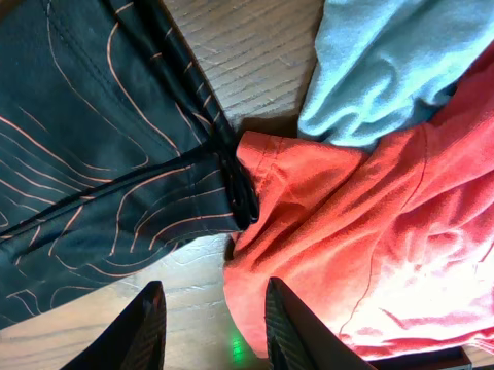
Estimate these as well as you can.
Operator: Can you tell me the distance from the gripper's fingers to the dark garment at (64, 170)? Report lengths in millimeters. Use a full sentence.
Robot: The dark garment at (64, 170) lies roughly 121 mm from the fingertips.
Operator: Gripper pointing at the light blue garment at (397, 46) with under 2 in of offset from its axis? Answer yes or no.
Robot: No.
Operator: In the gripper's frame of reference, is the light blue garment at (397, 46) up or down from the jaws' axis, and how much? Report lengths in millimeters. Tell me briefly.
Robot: Move the gripper 66 mm up.
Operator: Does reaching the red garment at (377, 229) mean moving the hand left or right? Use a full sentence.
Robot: In the photo, the red garment at (377, 229) is found to the right of the gripper.
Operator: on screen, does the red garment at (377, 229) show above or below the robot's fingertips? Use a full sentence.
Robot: The red garment at (377, 229) appears above the robot's fingertips in the camera image.
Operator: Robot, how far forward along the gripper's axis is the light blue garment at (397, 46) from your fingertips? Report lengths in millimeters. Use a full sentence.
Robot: Counting only the direction the gripper points, the light blue garment at (397, 46) is ahead of the jaw tips by 70 mm.
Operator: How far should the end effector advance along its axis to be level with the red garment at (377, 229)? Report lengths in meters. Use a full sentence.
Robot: Counting only the direction the gripper points, the red garment at (377, 229) is ahead of the jaw tips by 0.071 m.
